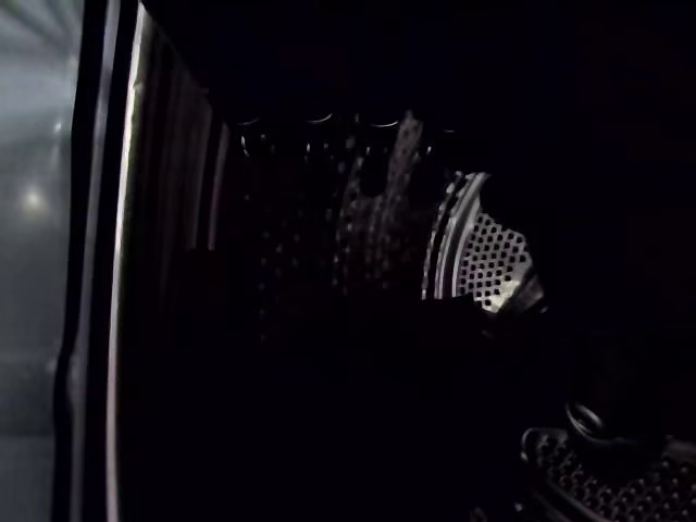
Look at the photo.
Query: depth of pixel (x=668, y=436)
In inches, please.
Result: 4.4
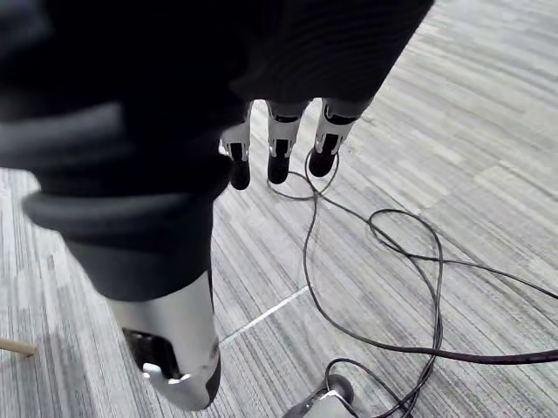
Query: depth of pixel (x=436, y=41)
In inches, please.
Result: 41.0
